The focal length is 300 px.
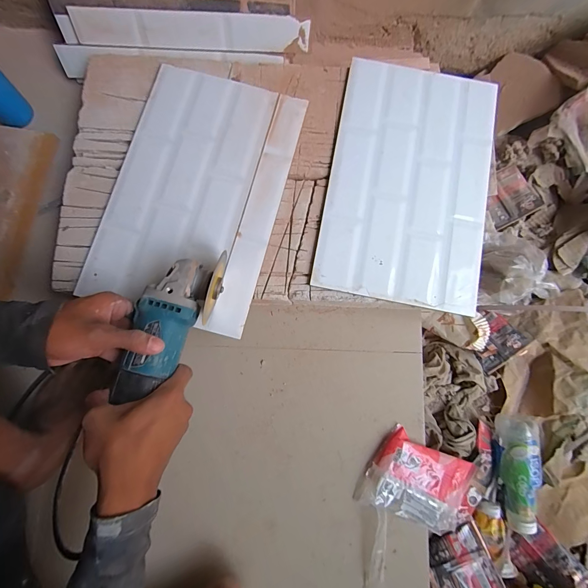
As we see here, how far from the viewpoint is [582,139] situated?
513 millimetres

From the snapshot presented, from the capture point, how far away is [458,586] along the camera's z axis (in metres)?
0.478

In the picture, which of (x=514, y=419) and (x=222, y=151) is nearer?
(x=222, y=151)

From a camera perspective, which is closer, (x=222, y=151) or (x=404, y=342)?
(x=222, y=151)

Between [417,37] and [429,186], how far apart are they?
1.118 feet

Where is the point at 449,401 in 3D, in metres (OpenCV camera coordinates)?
(0.281, 0.194, 0.552)

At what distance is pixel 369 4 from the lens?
0.521 m

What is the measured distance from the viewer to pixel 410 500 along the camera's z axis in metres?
0.473

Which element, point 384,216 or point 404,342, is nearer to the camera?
point 384,216

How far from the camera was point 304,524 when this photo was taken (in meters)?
0.477

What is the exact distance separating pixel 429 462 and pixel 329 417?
0.166 metres

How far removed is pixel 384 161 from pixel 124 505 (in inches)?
21.02

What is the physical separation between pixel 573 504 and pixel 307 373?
1.629ft

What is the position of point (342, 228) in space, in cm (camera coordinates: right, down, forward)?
(7.4, -10.0, 46.4)

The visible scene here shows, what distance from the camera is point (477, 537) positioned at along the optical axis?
51.4cm

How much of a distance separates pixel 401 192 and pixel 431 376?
32.6 cm

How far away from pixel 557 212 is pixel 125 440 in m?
0.777

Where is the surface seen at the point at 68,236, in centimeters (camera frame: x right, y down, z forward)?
(-33.4, -8.6, 45.2)

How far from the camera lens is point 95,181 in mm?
466

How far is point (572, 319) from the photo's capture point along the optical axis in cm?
52.9

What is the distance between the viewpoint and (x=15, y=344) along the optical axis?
0.288m
